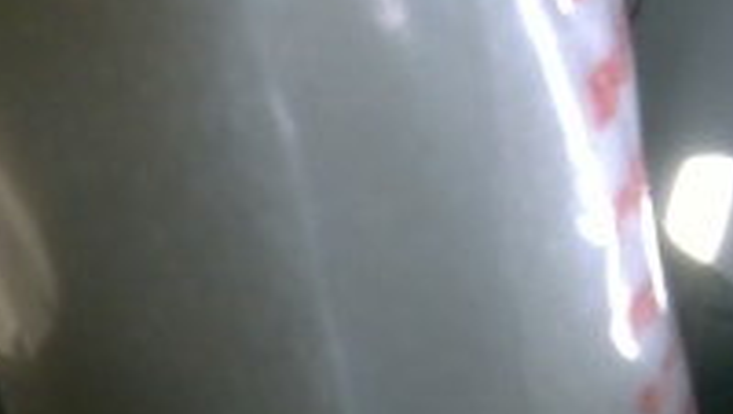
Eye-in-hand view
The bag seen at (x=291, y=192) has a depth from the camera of 53 millimeters.
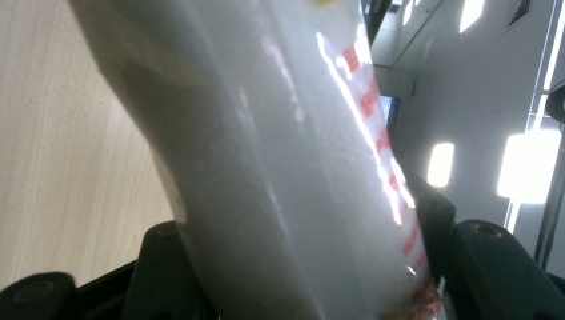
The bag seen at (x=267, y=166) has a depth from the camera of 55 millimeters.
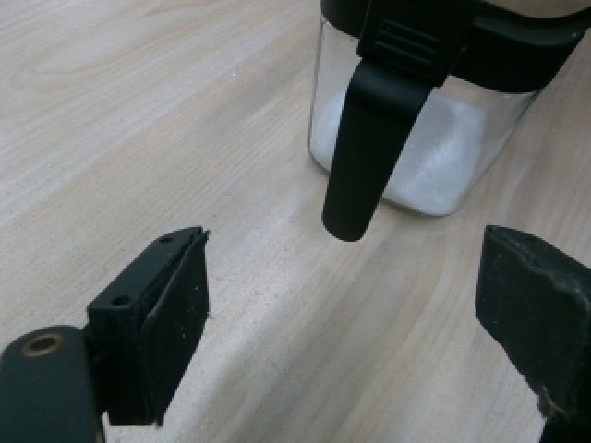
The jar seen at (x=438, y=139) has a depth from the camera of 131 millimeters.
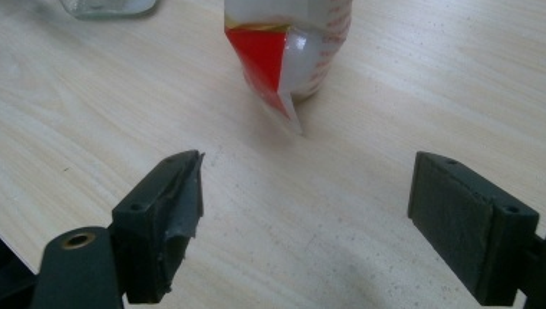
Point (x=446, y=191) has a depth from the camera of 82 millimeters.
